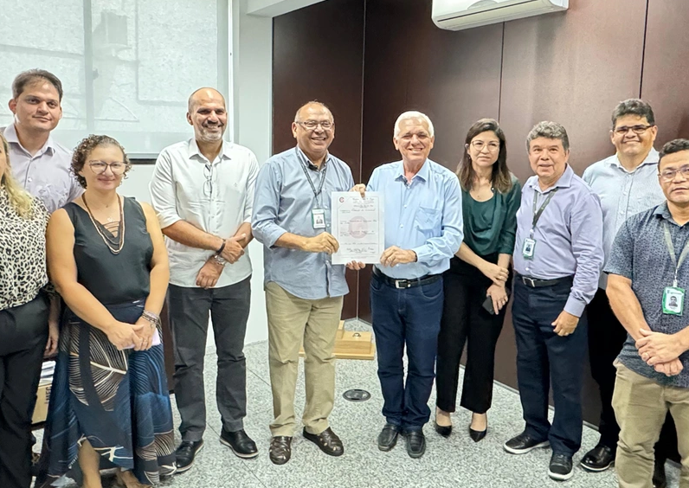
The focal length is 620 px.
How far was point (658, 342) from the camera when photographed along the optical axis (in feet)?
6.73

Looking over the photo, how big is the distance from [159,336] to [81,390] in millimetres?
364

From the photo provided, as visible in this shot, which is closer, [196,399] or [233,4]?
[196,399]

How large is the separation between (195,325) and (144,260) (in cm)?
54

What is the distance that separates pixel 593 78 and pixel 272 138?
8.00ft

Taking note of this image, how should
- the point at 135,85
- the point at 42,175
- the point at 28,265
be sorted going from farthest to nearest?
the point at 135,85
the point at 42,175
the point at 28,265

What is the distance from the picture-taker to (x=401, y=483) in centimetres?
285

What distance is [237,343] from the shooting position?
307 centimetres

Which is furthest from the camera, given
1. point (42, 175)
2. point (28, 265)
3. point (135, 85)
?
point (135, 85)

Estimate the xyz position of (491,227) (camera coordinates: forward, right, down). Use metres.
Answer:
(3.10, 0.74, -0.08)

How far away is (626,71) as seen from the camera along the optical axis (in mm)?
3278

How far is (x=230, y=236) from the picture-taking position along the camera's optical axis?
3.01 m

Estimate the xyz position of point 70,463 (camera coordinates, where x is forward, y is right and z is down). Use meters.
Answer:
(2.52, -1.11, 0.89)

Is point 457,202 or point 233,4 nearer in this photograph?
point 457,202

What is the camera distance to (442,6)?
157 inches

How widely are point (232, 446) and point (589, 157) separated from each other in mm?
2503

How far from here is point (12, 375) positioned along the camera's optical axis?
226 cm

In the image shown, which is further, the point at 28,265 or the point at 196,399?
the point at 196,399

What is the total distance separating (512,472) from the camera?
296 centimetres

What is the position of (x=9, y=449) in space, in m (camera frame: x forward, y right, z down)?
(2.35, -1.26, 0.78)

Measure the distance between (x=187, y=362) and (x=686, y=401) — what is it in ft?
6.95

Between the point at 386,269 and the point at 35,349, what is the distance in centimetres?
154

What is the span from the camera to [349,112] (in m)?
5.21
